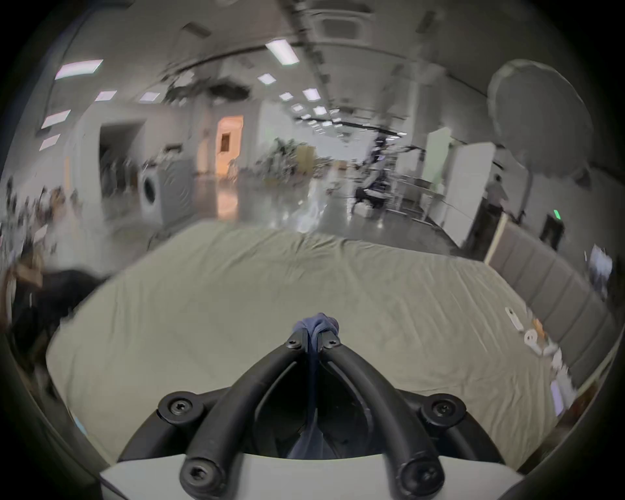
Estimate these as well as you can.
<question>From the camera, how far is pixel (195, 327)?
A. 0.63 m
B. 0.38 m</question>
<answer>B</answer>
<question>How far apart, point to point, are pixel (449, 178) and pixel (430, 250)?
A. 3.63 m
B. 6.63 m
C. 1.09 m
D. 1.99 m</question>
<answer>D</answer>
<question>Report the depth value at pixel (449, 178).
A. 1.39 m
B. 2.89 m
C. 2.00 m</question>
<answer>B</answer>
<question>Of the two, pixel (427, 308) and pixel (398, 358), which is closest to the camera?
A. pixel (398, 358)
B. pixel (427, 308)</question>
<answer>A</answer>
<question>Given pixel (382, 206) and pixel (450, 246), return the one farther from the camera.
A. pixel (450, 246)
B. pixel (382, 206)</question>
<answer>B</answer>
